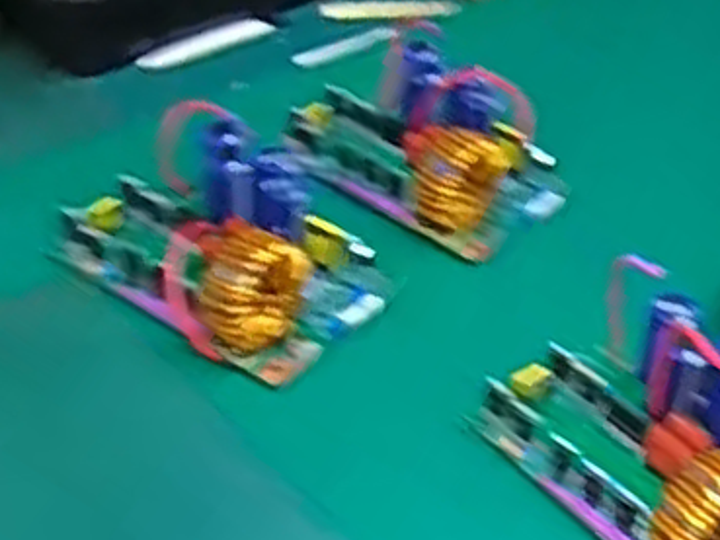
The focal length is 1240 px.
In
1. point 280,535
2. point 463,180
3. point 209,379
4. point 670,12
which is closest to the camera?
point 280,535

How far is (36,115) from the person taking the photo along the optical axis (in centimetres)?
92.5

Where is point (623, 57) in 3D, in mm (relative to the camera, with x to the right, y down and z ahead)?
(228, -185, 1064)

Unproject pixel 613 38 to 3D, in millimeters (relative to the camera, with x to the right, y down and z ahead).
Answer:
(224, -205, 1084)

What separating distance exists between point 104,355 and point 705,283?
1.296 ft

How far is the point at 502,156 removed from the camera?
803mm

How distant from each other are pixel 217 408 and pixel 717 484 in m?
0.28

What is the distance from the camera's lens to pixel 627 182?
0.92m

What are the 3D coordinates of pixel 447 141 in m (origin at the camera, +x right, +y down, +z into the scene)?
(0.057, -0.084, 0.808)

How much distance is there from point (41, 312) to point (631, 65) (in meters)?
0.56

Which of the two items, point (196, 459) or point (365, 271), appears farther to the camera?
point (365, 271)

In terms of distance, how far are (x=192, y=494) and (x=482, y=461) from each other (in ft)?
0.51

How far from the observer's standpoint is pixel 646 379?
0.68 metres

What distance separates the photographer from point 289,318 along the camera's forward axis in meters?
0.72

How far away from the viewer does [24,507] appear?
0.60 meters

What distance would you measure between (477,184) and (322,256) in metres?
0.11

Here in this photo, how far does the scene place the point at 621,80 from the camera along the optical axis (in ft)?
3.40

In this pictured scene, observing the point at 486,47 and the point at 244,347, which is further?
the point at 486,47

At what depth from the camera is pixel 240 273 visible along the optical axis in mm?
700

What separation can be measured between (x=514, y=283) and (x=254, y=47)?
13.40 inches

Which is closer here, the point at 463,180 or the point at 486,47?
the point at 463,180

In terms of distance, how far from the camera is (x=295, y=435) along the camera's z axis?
0.68 metres

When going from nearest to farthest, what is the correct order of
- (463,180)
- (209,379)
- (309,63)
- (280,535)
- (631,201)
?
(280,535)
(209,379)
(463,180)
(631,201)
(309,63)
